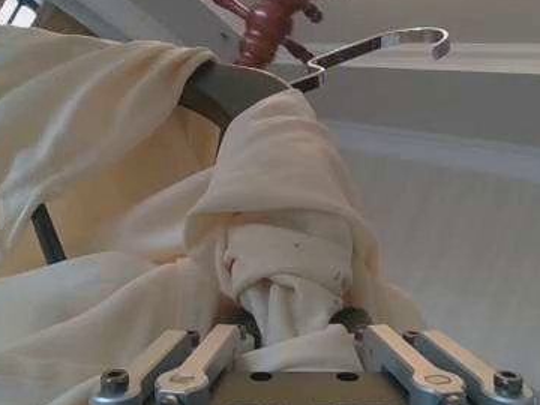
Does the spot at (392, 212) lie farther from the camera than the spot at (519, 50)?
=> yes
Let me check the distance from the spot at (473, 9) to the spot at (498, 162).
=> 4.7 ft
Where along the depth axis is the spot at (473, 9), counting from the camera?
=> 9.8 ft
